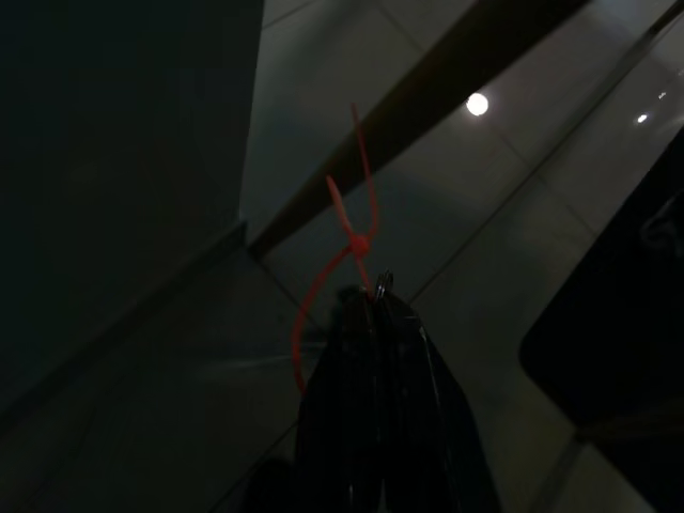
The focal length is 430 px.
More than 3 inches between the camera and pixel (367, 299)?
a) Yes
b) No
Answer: a
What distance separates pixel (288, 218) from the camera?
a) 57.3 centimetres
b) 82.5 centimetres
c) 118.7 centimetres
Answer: a
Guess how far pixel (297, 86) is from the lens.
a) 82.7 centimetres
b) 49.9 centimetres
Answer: a
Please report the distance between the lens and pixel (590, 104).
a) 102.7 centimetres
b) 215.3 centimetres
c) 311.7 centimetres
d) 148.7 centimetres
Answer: a
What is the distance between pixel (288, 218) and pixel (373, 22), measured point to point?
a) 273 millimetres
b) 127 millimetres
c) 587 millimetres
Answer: c
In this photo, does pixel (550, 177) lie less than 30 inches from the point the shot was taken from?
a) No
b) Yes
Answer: a
